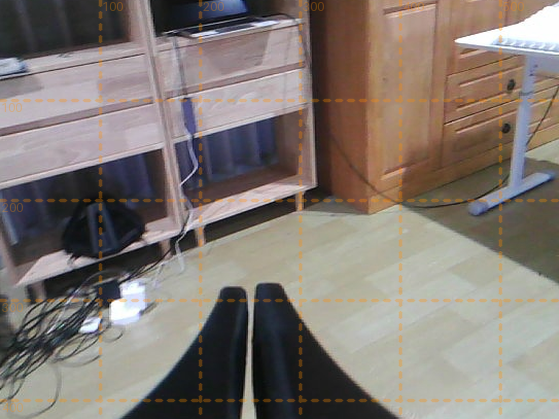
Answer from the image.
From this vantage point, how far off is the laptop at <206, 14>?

Depth: 1.78 m.

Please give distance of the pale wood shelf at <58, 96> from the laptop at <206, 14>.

Around 0.61 m.

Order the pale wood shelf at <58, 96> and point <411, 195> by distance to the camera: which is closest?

It looks like the pale wood shelf at <58, 96> is nearer.

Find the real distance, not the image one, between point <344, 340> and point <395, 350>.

About 0.14 m.

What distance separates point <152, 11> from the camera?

1.85 m, roughly.

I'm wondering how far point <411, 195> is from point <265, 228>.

Straight line: 0.63 m.

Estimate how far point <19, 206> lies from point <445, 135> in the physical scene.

About 1.70 m.

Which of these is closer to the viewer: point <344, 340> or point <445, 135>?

Point <344, 340>, it seems.

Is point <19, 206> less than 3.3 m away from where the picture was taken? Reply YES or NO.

YES.

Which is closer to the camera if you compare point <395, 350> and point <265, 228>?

Point <395, 350> sits closer.

